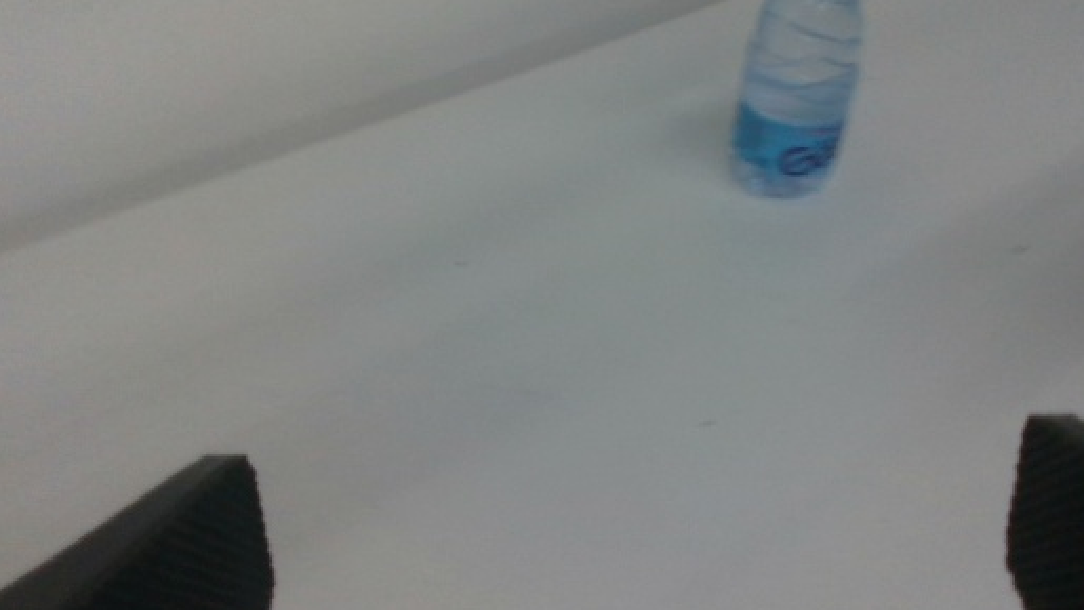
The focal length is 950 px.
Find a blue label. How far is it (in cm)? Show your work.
Position in the image: (792, 150)
Edge pixels: (736, 135), (833, 154)
Apparent size = sqrt((833 - 736)**2 + (154 - 135)**2) = 99 px
Actual size ~ 5.8 cm
Distance from the camera = focal length * actual size / apparent size = 950 * 5.8 / 99 = 55.7 cm
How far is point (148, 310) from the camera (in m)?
0.52
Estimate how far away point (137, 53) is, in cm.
56.2
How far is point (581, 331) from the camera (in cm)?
51.8
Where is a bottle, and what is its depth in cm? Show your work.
Position in the image: (800, 70)
Edge pixels: (751, 46), (858, 67)
Apparent size = sqrt((858 - 751)**2 + (67 - 46)**2) = 109 px
Actual size ~ 6.0 cm
Distance from the camera = focal length * actual size / apparent size = 950 * 6.0 / 109 = 52.3 cm
